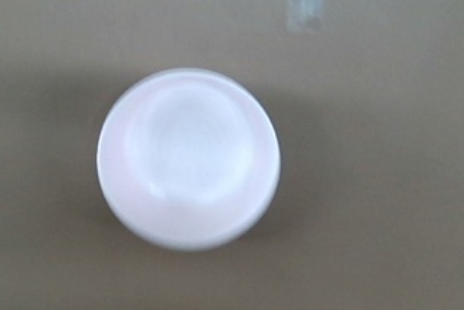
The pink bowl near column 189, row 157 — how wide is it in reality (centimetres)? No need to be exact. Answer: Roughly 13 centimetres.
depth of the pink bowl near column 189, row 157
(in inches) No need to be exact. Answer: It's roughly 16 inches from the lens.
